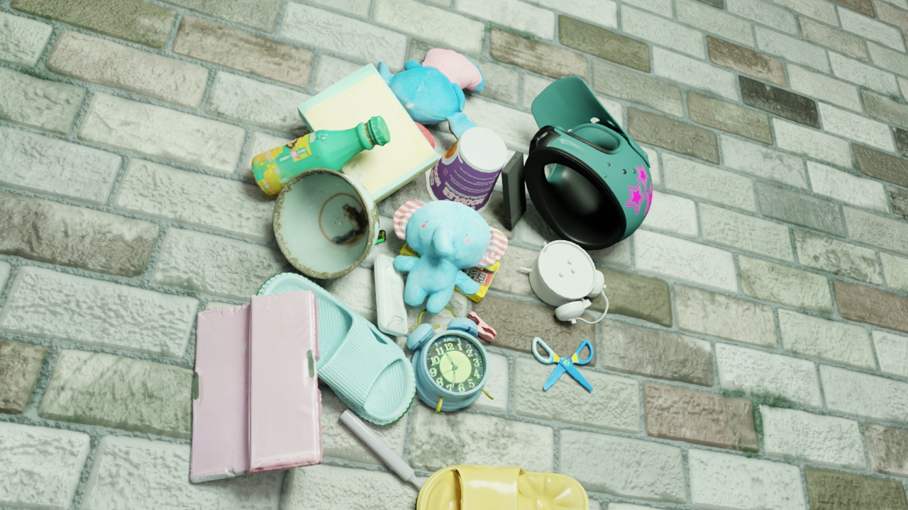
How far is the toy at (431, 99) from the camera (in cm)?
115.4
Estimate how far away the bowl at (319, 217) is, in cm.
96.8
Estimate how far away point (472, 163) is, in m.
1.026
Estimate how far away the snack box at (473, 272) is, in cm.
105.7
